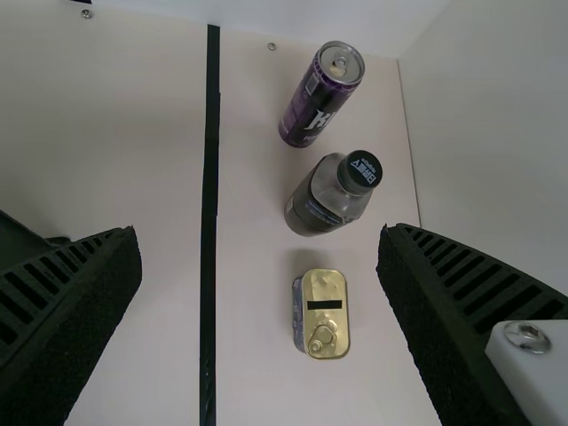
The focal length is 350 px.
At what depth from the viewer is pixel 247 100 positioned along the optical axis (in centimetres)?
49.7

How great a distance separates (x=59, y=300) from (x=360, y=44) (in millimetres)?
598

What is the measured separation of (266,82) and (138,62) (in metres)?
0.18

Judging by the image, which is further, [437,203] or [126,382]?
[437,203]

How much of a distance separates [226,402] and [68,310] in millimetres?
370

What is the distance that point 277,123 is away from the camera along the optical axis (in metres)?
0.50

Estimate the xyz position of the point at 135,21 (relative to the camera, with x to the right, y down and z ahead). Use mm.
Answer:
(-208, -266, 481)

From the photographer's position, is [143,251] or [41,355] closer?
[41,355]

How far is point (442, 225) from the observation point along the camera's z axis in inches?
19.13

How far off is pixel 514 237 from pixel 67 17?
2.018 ft

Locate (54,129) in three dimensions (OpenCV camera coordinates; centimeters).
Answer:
(-27.6, -10.0, 41.3)

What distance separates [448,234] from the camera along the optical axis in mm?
475

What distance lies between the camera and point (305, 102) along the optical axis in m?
0.41

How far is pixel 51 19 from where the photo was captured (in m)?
0.45

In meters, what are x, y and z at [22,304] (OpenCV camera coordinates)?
(-0.054, 0.019, 0.071)

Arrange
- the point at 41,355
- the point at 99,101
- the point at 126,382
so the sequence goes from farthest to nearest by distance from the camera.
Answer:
the point at 99,101 → the point at 126,382 → the point at 41,355

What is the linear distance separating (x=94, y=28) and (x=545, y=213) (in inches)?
23.03

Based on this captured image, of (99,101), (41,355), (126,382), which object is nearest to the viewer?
(41,355)

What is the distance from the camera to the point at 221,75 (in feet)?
1.63

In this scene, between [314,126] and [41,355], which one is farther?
[314,126]

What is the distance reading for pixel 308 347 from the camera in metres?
0.38

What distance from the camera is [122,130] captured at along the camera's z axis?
0.43 m

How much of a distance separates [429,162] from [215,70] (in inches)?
13.38
